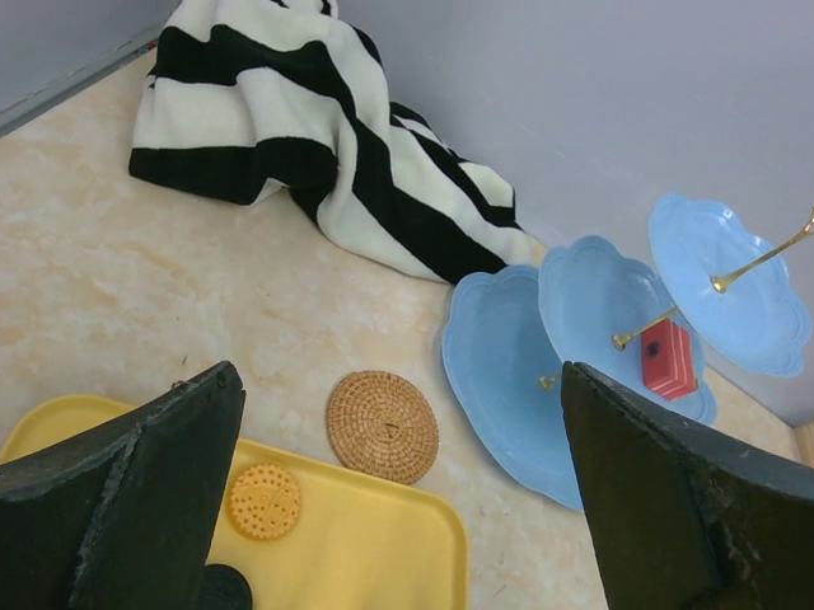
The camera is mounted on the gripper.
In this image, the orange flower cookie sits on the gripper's left.
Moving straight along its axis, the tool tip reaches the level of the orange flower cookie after 0.054 metres.
